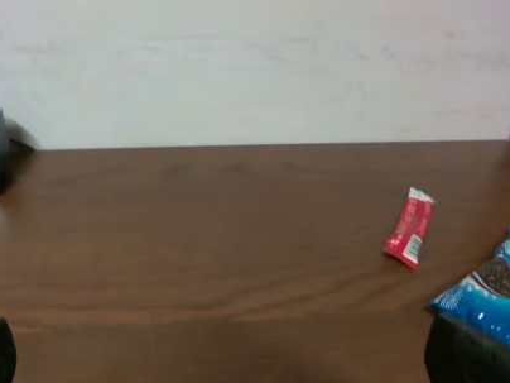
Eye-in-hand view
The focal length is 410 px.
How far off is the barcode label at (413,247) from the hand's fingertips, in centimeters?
36.1 cm
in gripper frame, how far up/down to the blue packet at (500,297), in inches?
Down: 4.9 in
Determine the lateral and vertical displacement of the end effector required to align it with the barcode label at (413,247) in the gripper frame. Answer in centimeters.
Right: 19.2 cm and down: 13.1 cm
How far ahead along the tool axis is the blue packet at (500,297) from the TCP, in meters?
0.186 m
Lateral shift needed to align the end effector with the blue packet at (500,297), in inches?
Right: 8.7 in
